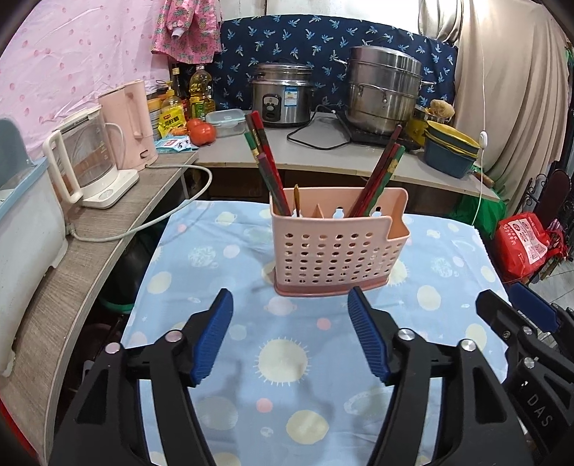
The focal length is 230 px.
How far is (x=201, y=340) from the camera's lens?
7.1cm

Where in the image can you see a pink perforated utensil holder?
(335, 246)

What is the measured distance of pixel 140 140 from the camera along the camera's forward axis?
46.6cm

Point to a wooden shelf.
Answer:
[105, 228]

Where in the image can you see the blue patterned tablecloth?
(289,360)

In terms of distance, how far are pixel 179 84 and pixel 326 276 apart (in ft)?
3.149

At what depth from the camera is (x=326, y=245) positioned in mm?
261

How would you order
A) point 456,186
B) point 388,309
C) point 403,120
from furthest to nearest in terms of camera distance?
point 403,120, point 456,186, point 388,309

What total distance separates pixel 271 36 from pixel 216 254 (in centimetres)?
100.3

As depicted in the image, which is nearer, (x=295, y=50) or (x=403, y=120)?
(x=403, y=120)

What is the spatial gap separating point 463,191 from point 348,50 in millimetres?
791

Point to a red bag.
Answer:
[524,242]

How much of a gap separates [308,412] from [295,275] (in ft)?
0.598

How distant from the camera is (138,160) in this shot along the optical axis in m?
0.488

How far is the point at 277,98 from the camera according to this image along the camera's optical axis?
2.346 ft

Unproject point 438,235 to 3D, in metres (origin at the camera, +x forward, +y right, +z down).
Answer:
(0.430, 0.341, 0.006)

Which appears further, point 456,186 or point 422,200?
point 422,200

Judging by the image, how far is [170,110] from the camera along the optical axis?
64.9 cm

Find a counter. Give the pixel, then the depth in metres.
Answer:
(326,154), 0.642 metres

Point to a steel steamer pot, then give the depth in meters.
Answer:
(384,90), 0.577 meters

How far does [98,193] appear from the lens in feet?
1.239

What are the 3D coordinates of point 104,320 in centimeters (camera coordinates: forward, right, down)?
(43.1, -49.5, 24.0)

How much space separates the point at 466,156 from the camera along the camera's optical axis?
53.9cm
